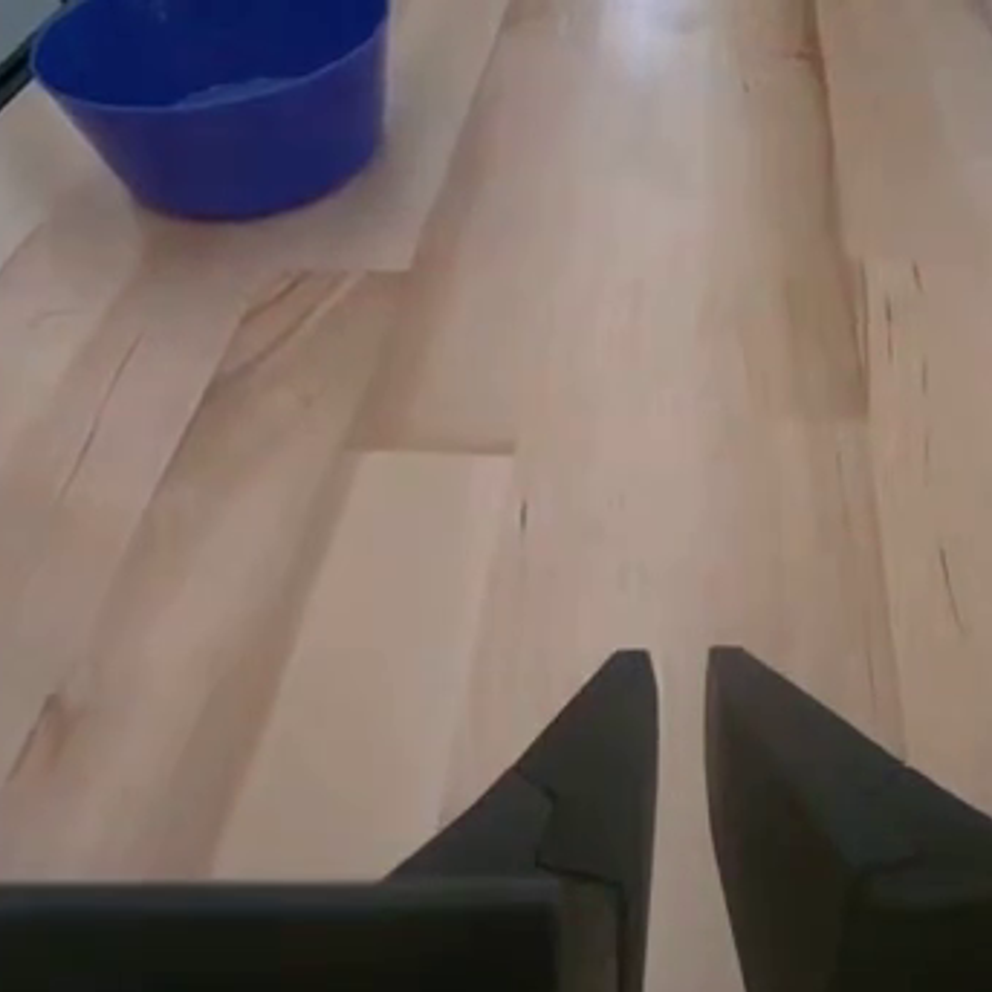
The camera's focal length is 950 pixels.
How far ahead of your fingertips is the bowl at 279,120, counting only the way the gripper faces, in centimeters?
That'd be 22.2 cm.
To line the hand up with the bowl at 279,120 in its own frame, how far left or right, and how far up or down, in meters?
Go 0.111 m left and 0.072 m up.
